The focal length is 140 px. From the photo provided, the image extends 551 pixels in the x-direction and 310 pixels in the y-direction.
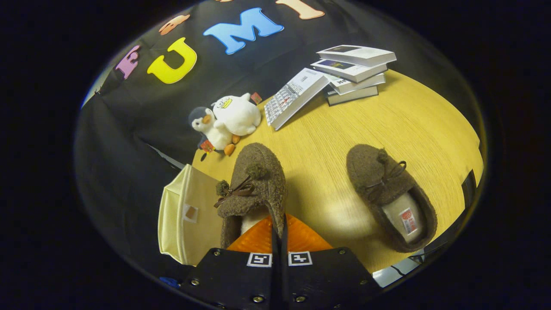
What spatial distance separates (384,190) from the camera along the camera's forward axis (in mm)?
159

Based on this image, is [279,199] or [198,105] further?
[198,105]

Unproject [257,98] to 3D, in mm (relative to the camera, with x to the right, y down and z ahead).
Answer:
(-92, -292, 527)

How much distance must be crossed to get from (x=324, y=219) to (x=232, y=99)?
1.736ft

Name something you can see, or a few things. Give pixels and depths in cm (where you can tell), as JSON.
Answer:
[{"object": "box", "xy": [185, 215], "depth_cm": 19.9}, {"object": "table", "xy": [422, 125]}]

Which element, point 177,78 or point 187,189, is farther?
point 177,78

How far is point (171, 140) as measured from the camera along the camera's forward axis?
774 mm

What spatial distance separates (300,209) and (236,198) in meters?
0.183

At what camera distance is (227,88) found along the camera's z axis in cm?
63.9

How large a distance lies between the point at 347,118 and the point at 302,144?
0.149 metres

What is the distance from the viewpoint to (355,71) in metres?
0.263

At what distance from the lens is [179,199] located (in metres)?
0.211

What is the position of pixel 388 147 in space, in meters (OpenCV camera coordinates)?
(0.234, -0.033, 0.238)

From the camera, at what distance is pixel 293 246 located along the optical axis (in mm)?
82

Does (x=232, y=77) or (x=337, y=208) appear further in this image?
(x=232, y=77)

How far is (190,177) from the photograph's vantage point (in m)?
0.262

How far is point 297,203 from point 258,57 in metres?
0.757

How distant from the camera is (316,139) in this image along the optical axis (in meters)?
0.351
